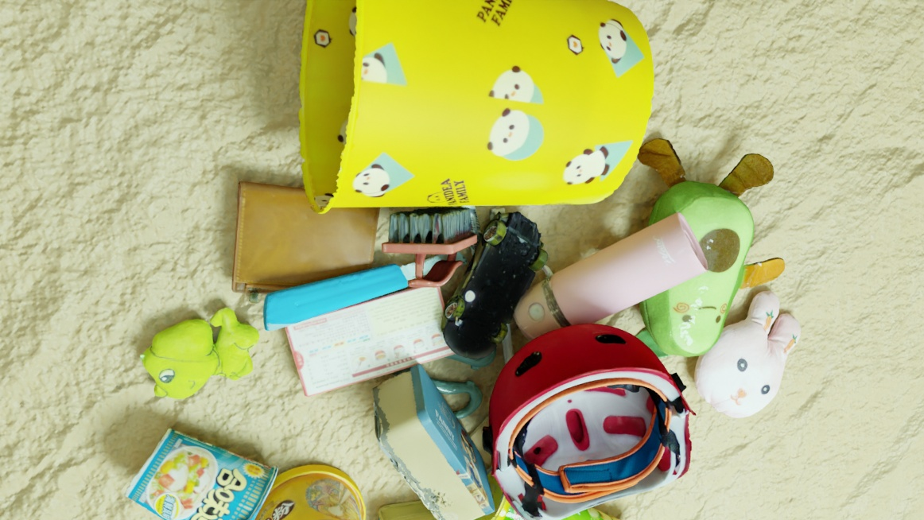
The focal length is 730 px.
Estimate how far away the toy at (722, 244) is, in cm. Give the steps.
Edges: (666, 139), (666, 355)
Actual size across the line of sight ~ 23.9 cm
Size in pixels = 355 - 139 = 216 px
Distance = focal length * actual size / size in pixels = 730 * 23.9 / 216 = 80.8 cm
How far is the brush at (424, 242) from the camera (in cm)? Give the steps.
Edges: (382, 244), (475, 244)
Actual size across the line of sight ~ 8.7 cm
Size in pixels = 475 - 382 = 93 px
Distance = focal length * actual size / size in pixels = 730 * 8.7 / 93 = 68.3 cm
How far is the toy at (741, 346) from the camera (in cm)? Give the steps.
Edges: (791, 314), (711, 406)
Actual size across the line of sight ~ 14.8 cm
Size in pixels = sqrt((791 - 711)**2 + (406 - 314)**2) = 122 px
Distance = focal length * actual size / size in pixels = 730 * 14.8 / 122 = 88.6 cm
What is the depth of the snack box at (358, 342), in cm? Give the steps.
Edges: (293, 358), (442, 314)
Actual size across the line of sight ~ 15.6 cm
Size in pixels = sqrt((442 - 293)**2 + (358 - 314)**2) = 155 px
Distance = focal length * actual size / size in pixels = 730 * 15.6 / 155 = 73.5 cm
